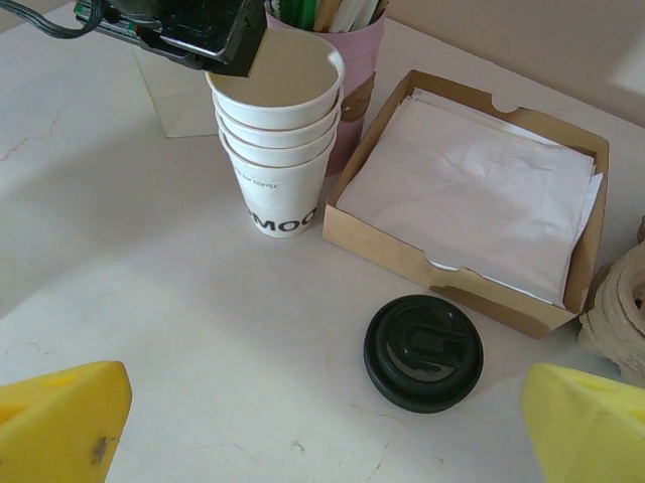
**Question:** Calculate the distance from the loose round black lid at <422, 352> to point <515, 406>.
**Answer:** Between the loose round black lid at <422, 352> and point <515, 406>, the distance is 9.1 cm.

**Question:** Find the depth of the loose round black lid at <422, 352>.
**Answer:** The loose round black lid at <422, 352> is at a depth of 29.0 cm.

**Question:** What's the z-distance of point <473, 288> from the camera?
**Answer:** From where the picture was taken, point <473, 288> is about 31.7 cm away.

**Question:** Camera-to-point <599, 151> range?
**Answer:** Measured from the camera, point <599, 151> is 39.2 cm away.

